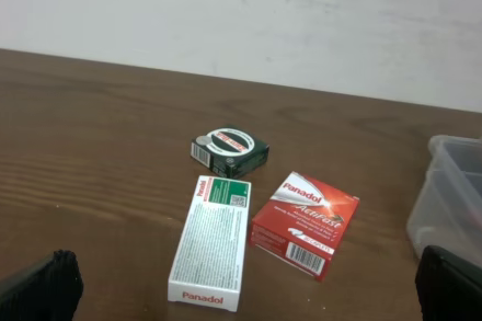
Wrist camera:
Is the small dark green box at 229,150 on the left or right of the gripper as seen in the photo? left
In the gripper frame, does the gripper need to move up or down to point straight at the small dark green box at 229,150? down
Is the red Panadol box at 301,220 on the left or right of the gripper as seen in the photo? right
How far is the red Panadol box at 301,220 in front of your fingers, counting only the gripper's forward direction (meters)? 0.170
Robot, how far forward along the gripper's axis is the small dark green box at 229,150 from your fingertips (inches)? 10.5
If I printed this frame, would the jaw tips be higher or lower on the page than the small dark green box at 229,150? lower
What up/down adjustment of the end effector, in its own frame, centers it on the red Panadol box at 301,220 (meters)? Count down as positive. 0.120
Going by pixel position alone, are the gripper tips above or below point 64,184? below
